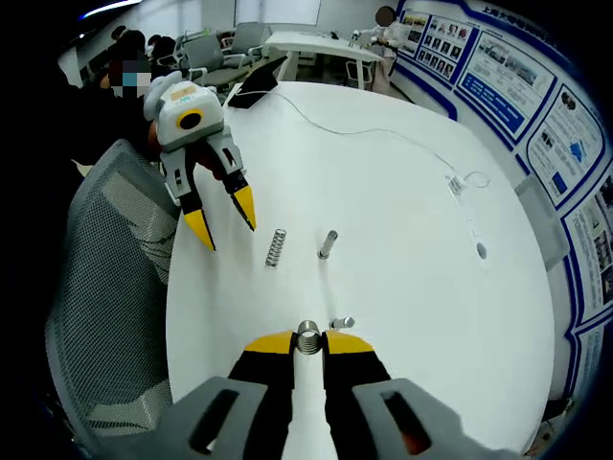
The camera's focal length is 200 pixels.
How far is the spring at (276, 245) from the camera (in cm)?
27.2
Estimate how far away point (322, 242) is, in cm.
29.0
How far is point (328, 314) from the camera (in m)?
0.24
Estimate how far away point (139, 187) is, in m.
0.22
